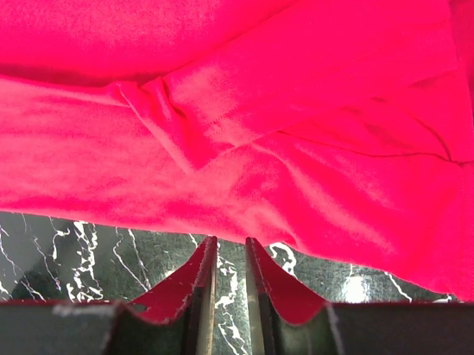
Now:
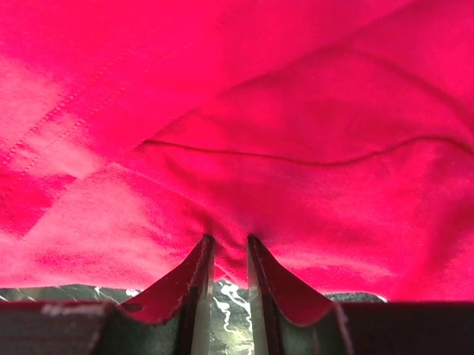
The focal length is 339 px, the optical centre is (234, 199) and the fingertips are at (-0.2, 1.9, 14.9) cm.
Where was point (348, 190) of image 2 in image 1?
[379, 175]
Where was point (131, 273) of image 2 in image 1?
[230, 224]
